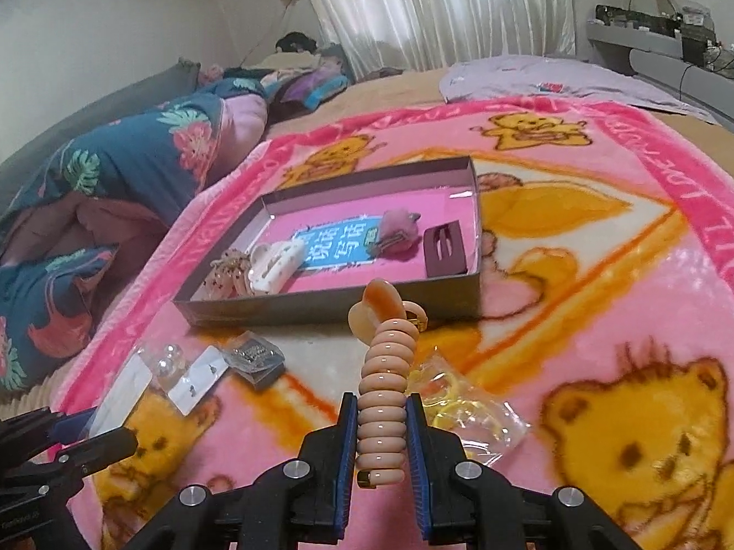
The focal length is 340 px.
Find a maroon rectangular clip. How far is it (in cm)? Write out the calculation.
Position in the image: (443, 241)
Opposite edges: (423, 253), (463, 246)
Apparent span = √((463 − 423)² + (253 − 246)²) = 41 px
Actual span ≈ 3.3 cm
Depth = focal length × actual span / apparent span = 340 × 3.3 / 41 = 27.4 cm
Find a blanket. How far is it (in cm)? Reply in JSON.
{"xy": [652, 323], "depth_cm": 18.4}
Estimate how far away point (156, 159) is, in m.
0.49
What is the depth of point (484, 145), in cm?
45.9
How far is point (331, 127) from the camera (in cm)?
67.8
